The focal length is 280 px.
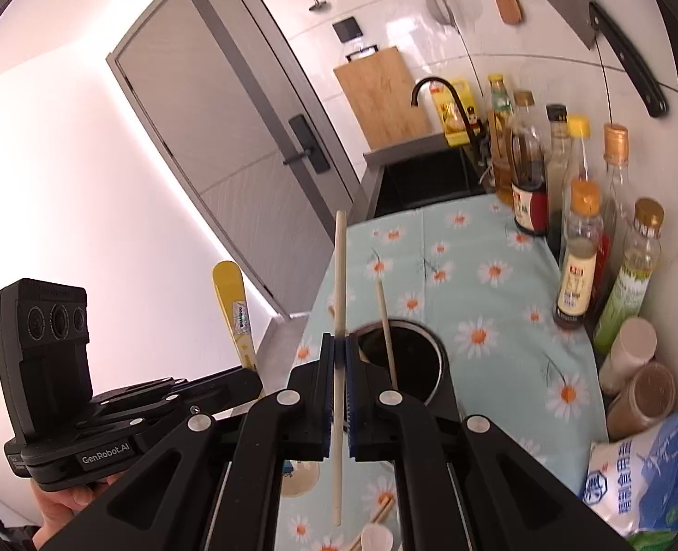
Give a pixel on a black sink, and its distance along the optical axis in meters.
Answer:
[428,181], 0.997 meters

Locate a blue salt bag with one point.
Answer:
(655, 470)

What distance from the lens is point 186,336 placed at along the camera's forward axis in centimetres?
136.2

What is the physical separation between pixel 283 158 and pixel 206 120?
1.444 feet

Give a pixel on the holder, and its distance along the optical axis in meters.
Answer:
[414,359], 0.237 meters

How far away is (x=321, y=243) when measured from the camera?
1.480 m

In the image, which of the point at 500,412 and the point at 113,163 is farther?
the point at 113,163

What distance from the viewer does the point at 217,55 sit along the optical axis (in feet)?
2.809

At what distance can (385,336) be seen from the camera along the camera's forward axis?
24.1 cm

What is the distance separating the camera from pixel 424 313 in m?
0.433

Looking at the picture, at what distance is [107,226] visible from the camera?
100.3 centimetres

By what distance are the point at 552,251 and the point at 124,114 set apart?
186.2 cm

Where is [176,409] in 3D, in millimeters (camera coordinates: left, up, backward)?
(78, -64, -109)

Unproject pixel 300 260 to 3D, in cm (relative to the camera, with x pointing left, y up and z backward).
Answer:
(21.9, 8.7, -159.2)

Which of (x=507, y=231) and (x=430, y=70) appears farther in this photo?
(x=430, y=70)

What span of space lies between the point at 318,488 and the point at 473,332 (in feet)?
0.983

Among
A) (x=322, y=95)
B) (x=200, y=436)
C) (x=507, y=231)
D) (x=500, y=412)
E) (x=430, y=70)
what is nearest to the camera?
(x=200, y=436)

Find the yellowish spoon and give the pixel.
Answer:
(234, 304)

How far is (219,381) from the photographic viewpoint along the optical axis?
13.3cm

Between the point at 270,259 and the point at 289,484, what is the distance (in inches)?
61.96

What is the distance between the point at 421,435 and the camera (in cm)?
6.2

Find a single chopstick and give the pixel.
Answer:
[340,290]
